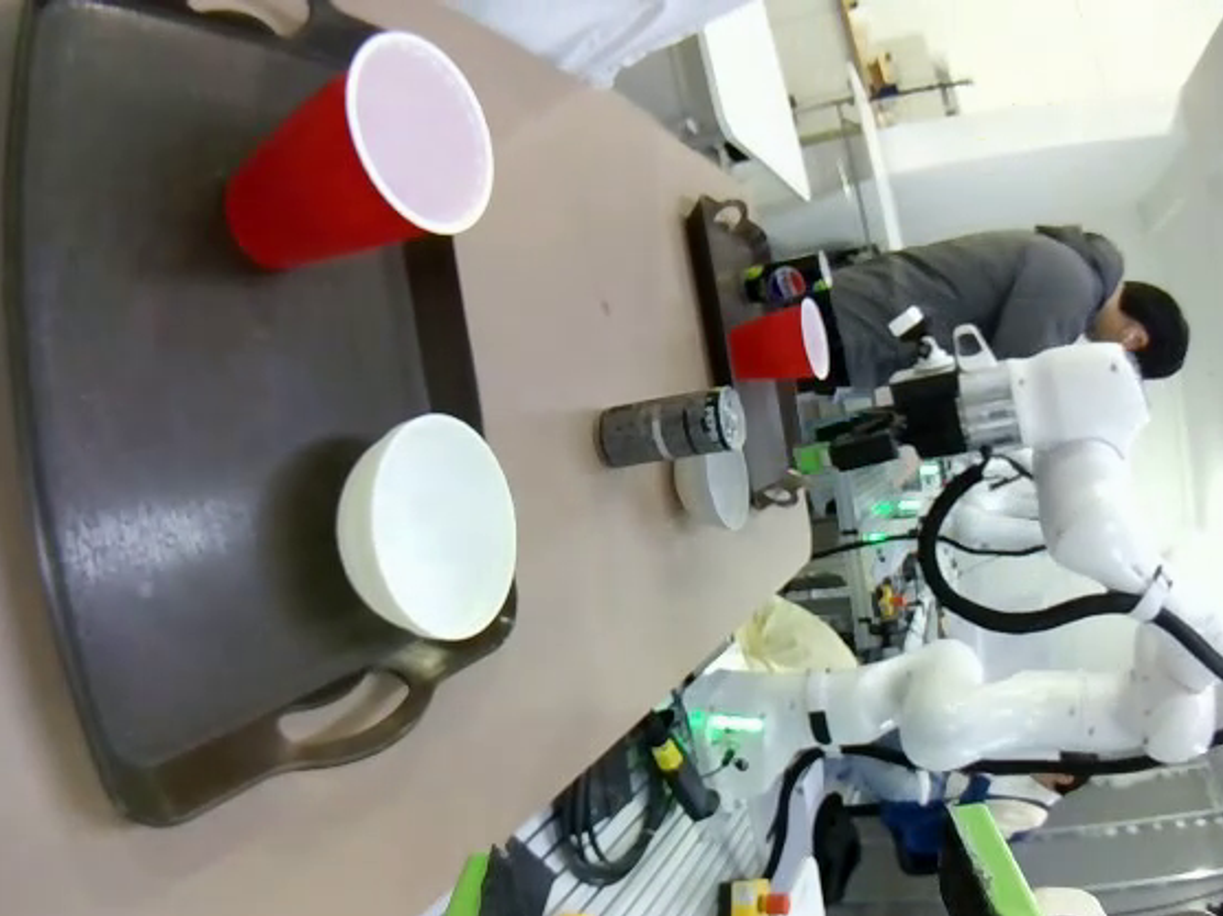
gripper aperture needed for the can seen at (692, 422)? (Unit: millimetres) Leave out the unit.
46
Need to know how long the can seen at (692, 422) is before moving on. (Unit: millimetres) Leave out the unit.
119
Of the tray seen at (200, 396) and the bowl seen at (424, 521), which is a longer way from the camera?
bowl
